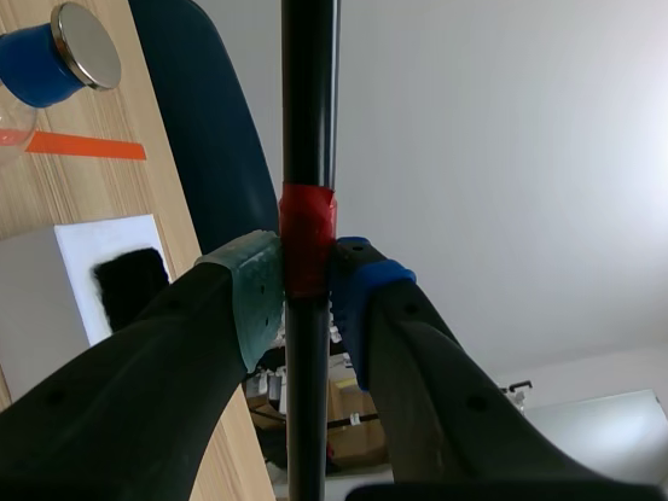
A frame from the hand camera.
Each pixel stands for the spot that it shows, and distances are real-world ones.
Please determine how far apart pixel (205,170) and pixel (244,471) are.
41.5 centimeters
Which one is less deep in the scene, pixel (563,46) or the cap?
The cap
